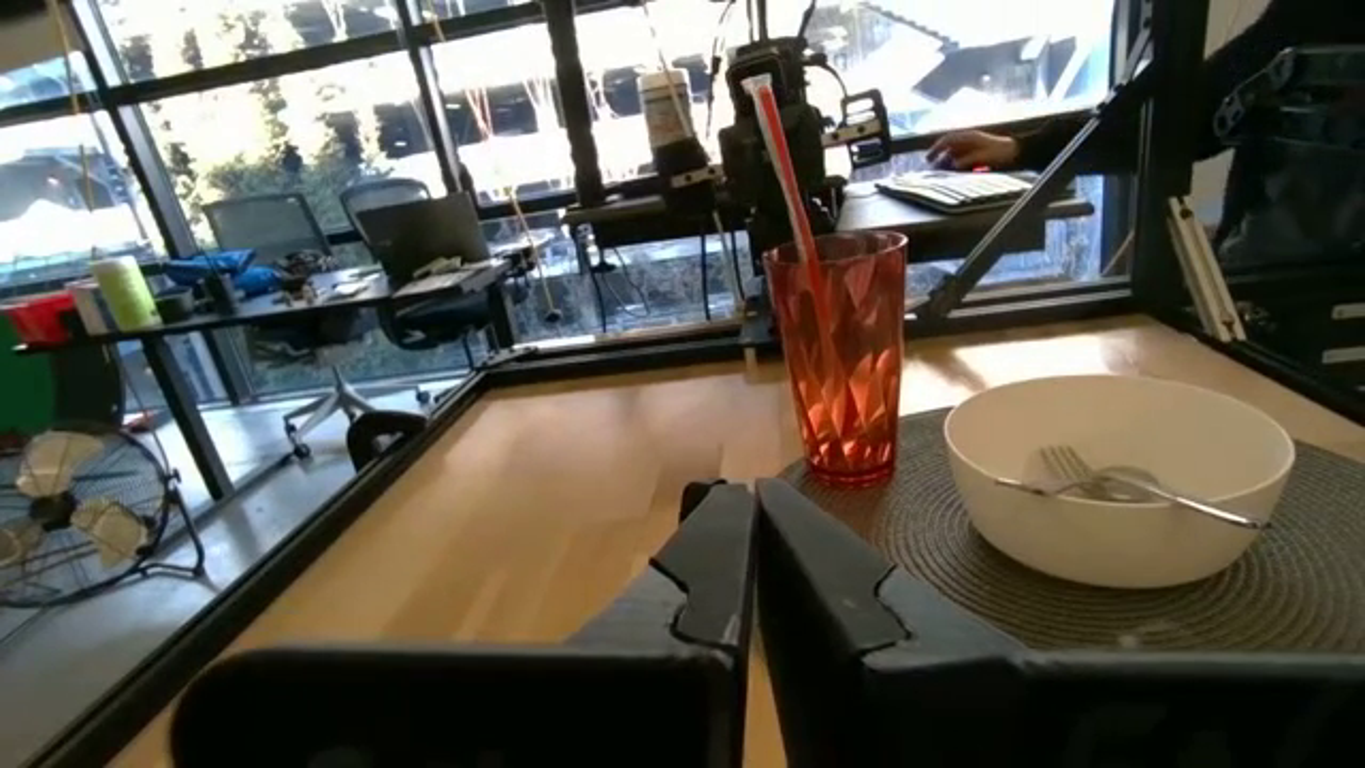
1. If columns are counted from the image's right edge, is the cup at column 837, row 306's column number minus the small fan at column 82, row 481's negative or positive?
Negative
2. Which of the small fan at column 82, row 481 or the cup at column 837, row 306 could the wrist camera touch with a shorter straight move?
The cup
3. Quick one: tapping the small fan at column 82, row 481 to move it farther from the cup at column 837, row 306. left or right side, as seen in the image?
Right
4. Pulling a blind down over this picture from the top, which disappears first: the small fan at column 82, row 481 or the cup at column 837, row 306?
The cup
5. If the bowl at column 1167, row 427 must end up exactly halfway across the photo, which way does it travel, left or right?
Left
